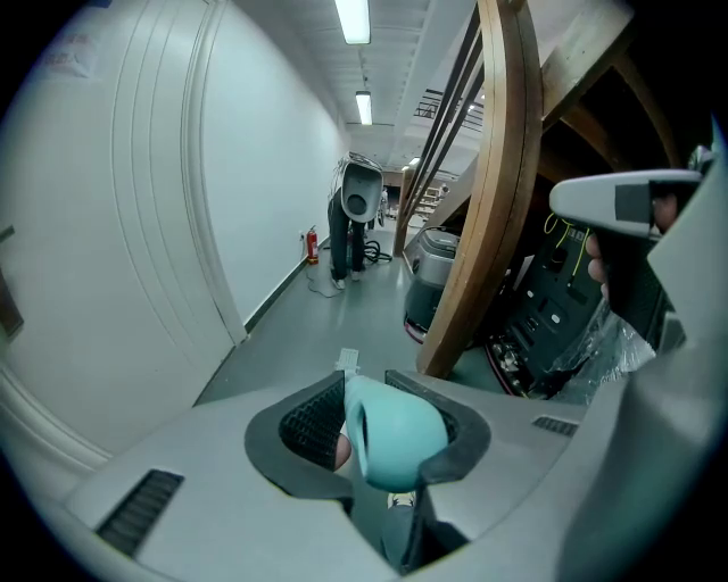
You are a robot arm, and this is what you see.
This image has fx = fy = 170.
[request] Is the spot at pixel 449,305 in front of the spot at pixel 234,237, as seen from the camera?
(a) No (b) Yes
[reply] (b) Yes
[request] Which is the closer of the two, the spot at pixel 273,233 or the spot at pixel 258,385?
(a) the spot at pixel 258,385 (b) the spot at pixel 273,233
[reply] (a) the spot at pixel 258,385
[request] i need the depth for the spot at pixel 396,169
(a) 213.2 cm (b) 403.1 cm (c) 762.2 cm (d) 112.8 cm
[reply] (b) 403.1 cm
